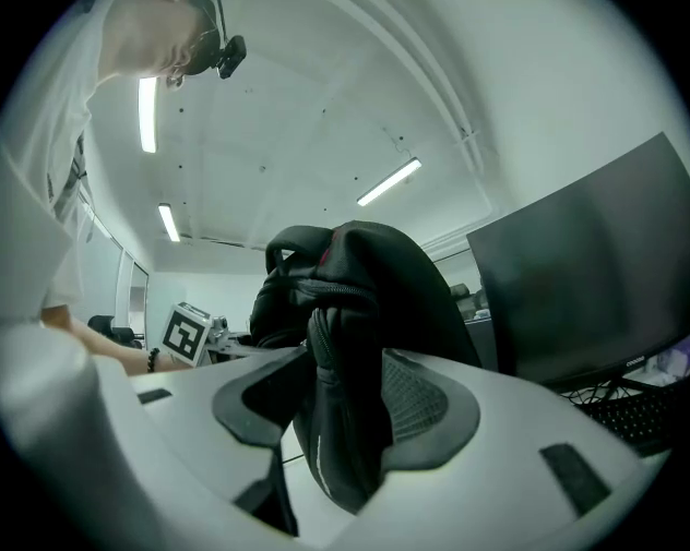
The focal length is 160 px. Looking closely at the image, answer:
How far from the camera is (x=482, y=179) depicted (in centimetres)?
194.0

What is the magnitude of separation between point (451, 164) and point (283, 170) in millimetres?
2841

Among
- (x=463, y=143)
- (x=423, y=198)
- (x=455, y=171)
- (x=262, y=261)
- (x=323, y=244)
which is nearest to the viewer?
(x=323, y=244)

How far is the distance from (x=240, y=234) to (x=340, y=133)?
10.640ft

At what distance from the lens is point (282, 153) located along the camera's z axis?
78.65 inches

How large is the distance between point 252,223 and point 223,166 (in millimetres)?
1535

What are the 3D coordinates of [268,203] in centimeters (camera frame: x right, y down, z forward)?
(-151.7, -141.6, 292.5)

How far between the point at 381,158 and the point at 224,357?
2999 millimetres

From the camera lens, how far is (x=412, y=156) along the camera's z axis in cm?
220.2

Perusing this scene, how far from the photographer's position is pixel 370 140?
6.482ft

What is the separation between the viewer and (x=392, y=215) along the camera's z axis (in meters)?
3.58

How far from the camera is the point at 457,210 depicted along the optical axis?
95.56 inches

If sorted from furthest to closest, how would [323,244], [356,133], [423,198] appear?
[423,198] → [356,133] → [323,244]

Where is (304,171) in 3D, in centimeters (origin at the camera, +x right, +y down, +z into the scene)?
(-67.6, -170.6, 240.8)

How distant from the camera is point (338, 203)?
3280 mm

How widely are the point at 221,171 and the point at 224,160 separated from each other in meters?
0.24

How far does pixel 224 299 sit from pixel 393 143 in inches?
189.43

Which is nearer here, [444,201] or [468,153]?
[468,153]

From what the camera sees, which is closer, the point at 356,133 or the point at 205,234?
the point at 356,133

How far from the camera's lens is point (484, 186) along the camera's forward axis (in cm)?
191.1

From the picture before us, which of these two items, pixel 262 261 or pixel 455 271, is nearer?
pixel 455 271

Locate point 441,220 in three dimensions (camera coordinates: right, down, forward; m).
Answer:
(1.781, -1.005, 2.699)

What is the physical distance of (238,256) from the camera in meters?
4.04
